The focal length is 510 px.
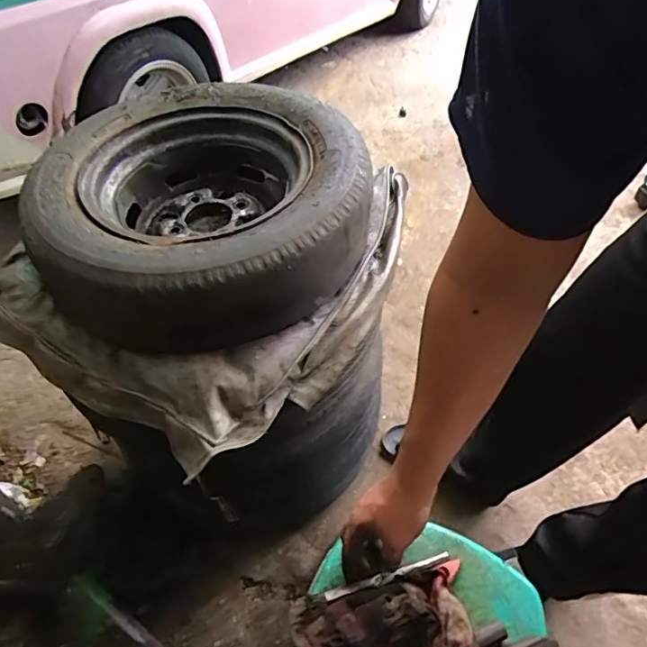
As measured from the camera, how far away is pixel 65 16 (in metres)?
1.246

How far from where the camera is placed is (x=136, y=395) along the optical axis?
61.8cm

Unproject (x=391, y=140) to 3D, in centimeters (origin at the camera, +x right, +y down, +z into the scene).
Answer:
(25.8, -70.0, 191.8)

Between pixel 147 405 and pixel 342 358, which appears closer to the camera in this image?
pixel 147 405

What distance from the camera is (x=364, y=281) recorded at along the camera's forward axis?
75.4 cm

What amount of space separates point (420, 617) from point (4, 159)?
4.406ft

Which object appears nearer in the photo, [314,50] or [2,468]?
[2,468]

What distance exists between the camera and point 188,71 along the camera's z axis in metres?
1.556

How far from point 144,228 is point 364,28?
202.8cm

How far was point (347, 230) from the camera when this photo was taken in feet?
2.102

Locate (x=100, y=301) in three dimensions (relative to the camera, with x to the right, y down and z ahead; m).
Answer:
(-0.260, -0.026, 0.577)

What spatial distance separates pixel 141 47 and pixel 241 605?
4.784 ft

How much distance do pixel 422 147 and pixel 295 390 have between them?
4.794ft

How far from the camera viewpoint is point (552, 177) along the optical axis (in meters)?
0.306

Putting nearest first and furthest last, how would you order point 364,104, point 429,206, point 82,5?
point 82,5 < point 429,206 < point 364,104

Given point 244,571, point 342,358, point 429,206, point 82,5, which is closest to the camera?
point 342,358

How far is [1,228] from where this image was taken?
62.37 inches

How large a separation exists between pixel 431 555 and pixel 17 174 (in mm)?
1312

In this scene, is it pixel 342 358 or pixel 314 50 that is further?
pixel 314 50

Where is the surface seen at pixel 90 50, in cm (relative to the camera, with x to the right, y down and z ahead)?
(-62.6, -73.3, 131.1)

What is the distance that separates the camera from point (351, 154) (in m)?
0.693

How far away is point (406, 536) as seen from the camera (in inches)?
20.03

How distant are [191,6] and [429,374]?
5.054ft
